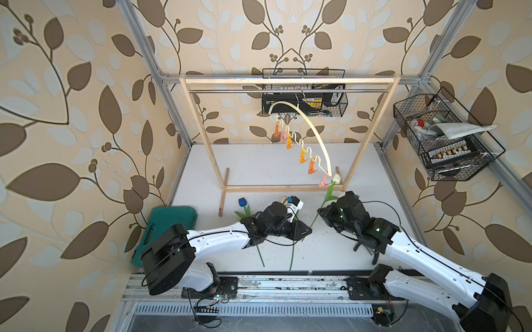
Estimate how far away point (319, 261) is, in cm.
82.1
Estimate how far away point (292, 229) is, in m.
0.694
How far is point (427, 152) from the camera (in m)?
0.742
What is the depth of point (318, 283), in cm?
77.0
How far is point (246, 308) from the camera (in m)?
0.719
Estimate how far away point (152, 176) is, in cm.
91.7
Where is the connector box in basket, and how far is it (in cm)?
(435, 155), 70.9 cm
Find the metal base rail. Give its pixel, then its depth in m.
(265, 287), 0.767 m
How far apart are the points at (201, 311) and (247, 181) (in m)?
0.564
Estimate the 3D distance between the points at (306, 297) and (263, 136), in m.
0.832
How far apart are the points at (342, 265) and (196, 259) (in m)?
0.600
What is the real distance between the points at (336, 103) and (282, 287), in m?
0.802
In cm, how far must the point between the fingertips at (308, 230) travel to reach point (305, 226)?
4.6
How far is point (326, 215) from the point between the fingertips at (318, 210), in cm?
11.1
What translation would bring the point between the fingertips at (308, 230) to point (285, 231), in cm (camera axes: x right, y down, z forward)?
-9.1, -2.0, -8.3
